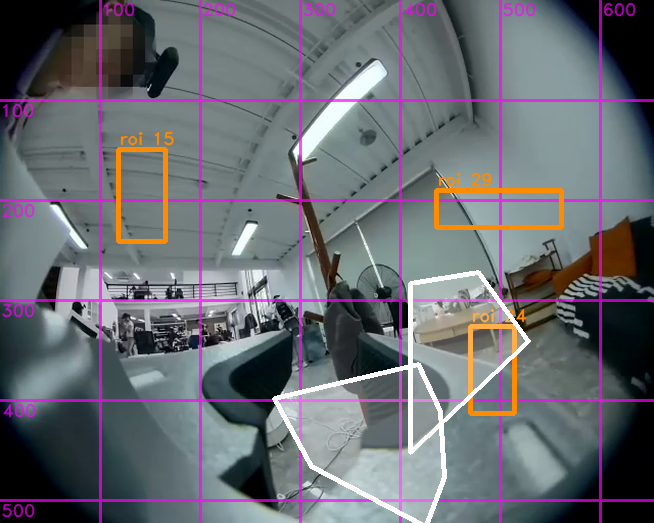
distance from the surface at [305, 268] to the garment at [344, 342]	3.77 m.
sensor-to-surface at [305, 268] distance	4.00 m.
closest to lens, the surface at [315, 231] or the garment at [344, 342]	The garment at [344, 342].
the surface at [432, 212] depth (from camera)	2.15 m.
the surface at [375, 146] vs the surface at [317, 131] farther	The surface at [375, 146].
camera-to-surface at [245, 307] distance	5.20 m.
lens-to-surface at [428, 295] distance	2.22 m.
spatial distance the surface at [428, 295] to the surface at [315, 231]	2.54 m.
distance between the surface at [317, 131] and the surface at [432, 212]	2.09 m.
